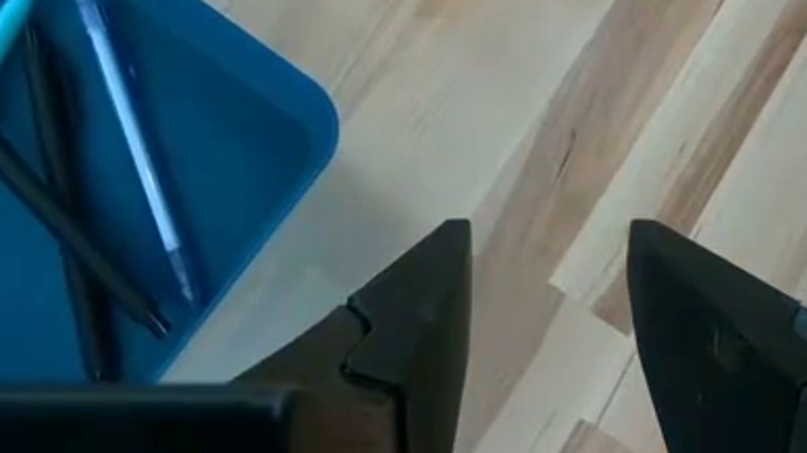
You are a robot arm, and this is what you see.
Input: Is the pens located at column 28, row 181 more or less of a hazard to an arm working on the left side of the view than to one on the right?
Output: more
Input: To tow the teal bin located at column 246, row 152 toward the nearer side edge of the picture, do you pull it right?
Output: no
